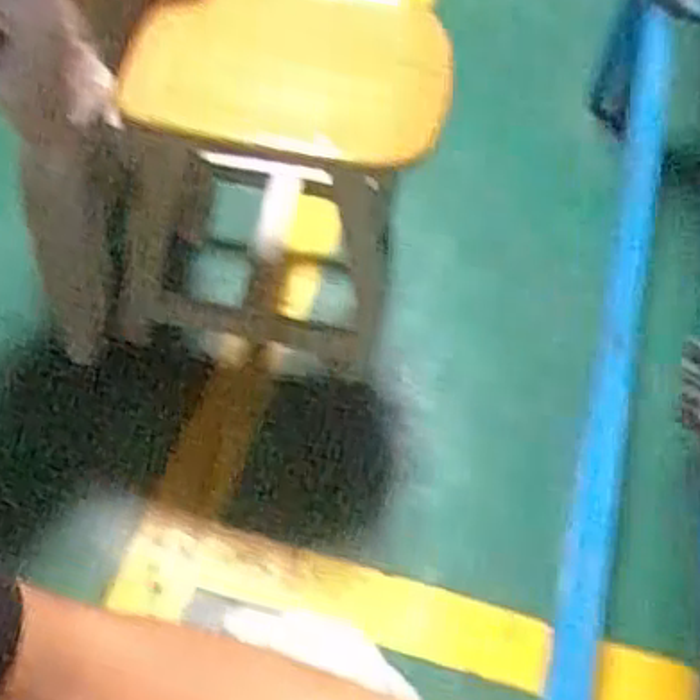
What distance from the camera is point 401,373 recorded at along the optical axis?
1427 millimetres

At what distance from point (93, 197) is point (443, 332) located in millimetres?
579

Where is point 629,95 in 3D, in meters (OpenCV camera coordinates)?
(0.432, -0.394, 1.563)

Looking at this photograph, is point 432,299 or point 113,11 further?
point 432,299

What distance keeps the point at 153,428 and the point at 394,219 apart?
467 mm

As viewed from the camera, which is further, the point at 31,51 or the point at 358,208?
the point at 358,208

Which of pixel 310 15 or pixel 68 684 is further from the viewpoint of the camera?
pixel 310 15

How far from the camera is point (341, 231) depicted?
148.9 centimetres

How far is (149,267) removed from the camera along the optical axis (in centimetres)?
129.5

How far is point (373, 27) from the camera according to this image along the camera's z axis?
3.995ft

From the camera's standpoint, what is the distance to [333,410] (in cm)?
135.3

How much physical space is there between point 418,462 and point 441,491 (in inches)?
2.37

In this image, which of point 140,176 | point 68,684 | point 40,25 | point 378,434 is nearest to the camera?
point 68,684

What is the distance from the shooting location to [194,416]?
141.2 cm

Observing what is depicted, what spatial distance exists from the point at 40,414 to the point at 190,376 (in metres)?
0.233

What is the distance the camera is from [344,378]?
1314 millimetres

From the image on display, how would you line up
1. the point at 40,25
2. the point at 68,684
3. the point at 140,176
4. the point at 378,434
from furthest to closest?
1. the point at 378,434
2. the point at 140,176
3. the point at 40,25
4. the point at 68,684

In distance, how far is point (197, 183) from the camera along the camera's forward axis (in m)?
1.196

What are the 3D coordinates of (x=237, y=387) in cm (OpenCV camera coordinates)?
(-15.4, 5.1, 137.3)

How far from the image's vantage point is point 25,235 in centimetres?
132.5

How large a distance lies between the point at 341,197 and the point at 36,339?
485 millimetres

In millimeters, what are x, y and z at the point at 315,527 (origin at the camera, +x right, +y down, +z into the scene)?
(-49, 252, 1448)

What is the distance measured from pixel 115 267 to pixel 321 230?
13.50 inches
